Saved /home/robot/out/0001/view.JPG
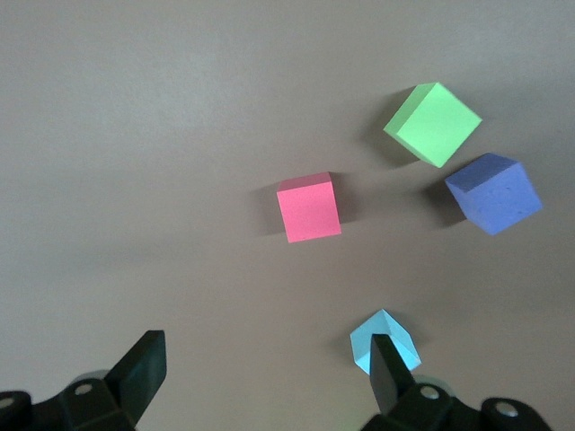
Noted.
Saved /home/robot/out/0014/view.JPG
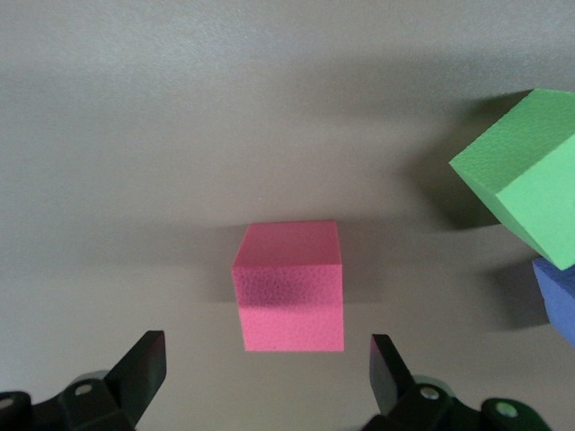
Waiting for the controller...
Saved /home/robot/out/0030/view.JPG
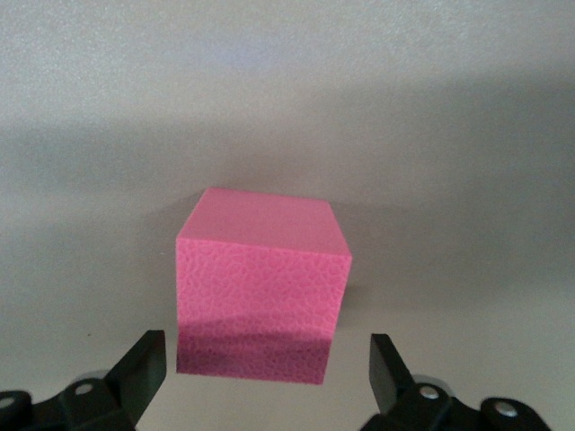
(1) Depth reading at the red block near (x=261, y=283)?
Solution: about 124 mm
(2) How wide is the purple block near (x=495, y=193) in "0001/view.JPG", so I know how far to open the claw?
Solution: about 76 mm
